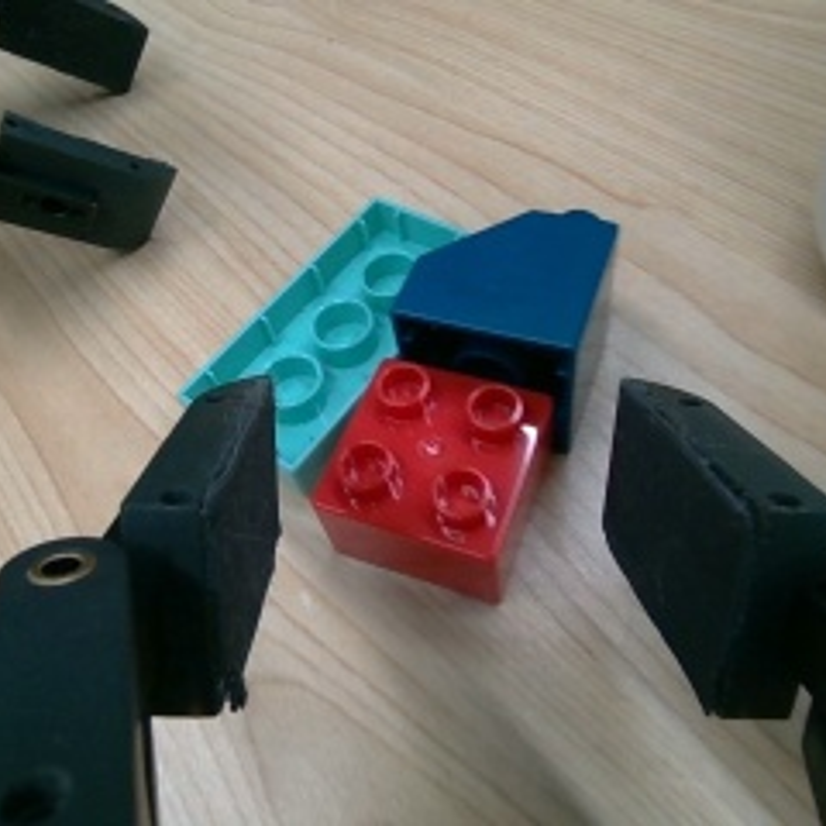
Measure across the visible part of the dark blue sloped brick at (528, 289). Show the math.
True size ≈ 3.1 cm
Edge pixels: (481, 376), (571, 213)
Size in pixels = √((571 - 481)² + (376 - 213)²) = 186 px
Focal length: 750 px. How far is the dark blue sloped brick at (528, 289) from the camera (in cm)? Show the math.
Depth = focal length · true size / size in pixels = 750 · 3.1 / 186 = 12.5 cm
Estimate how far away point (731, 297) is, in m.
0.153
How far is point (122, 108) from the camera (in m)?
0.234
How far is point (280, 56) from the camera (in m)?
0.235
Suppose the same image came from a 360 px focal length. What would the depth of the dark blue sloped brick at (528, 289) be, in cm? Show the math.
Depth = focal length · true size / size in pixels = 360 · 3.1 / 186 = 6.0 cm
